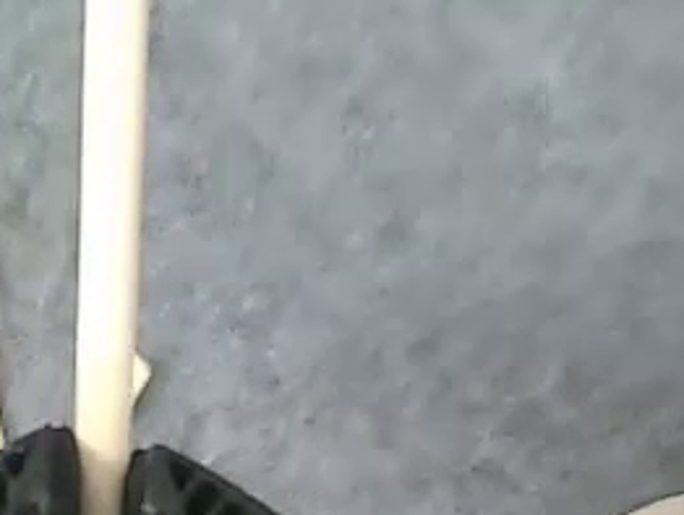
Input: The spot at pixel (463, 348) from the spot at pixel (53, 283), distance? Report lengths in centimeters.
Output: 9.6
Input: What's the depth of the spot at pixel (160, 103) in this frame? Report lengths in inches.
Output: 10.4
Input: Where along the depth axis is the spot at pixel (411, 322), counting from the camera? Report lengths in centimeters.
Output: 27.6
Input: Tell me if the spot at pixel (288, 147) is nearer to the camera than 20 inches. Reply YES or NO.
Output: YES
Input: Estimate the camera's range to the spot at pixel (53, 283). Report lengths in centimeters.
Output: 25.7
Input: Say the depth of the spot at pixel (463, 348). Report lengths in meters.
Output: 0.279
